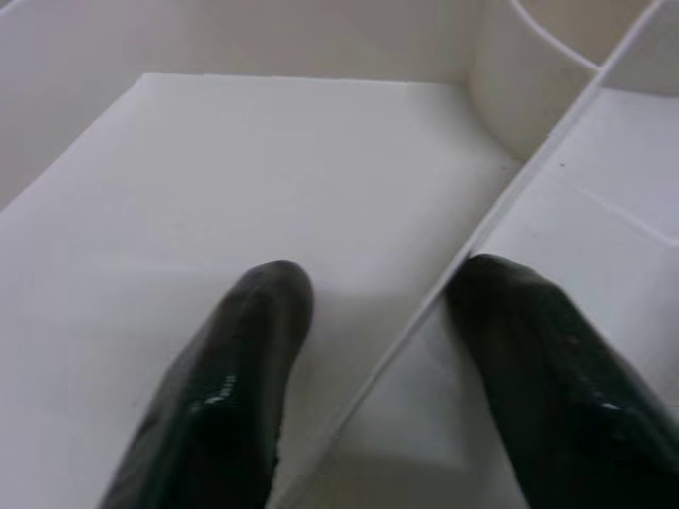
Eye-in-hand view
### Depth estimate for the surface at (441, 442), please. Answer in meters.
0.087 m.

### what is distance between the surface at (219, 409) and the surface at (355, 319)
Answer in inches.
2.0 in.

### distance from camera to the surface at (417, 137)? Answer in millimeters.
141 mm.

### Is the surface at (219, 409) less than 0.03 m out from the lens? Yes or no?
No.

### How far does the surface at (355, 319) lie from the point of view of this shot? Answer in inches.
4.2 in.

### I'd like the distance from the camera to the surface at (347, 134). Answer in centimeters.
14.9 cm.

